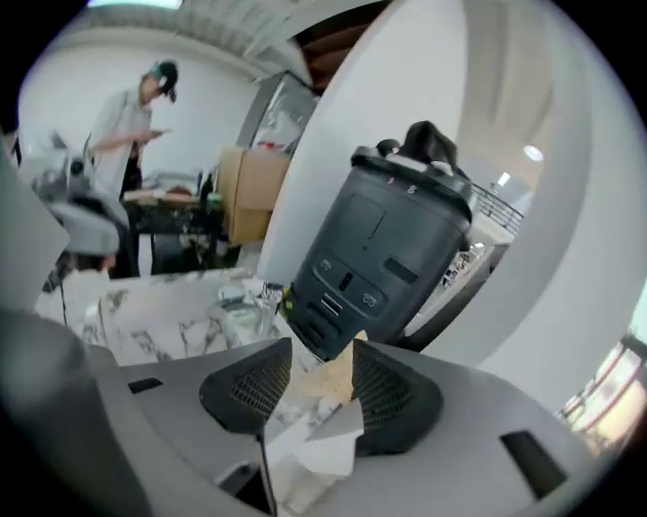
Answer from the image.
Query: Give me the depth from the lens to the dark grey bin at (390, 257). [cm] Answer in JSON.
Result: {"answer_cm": 50}
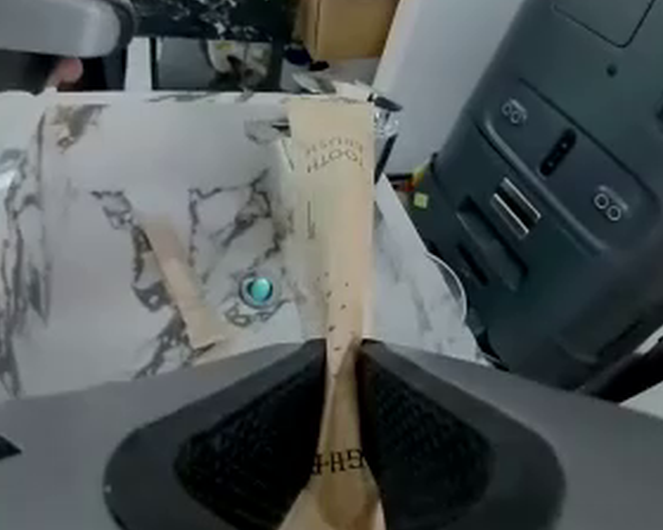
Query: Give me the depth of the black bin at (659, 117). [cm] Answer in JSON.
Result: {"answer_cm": 33}
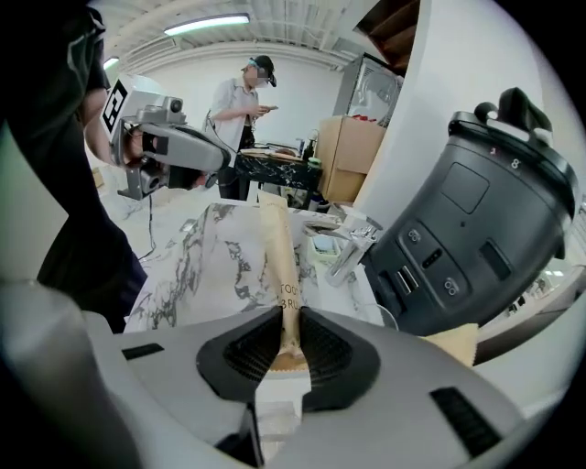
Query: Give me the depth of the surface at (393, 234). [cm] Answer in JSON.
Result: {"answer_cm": 55}
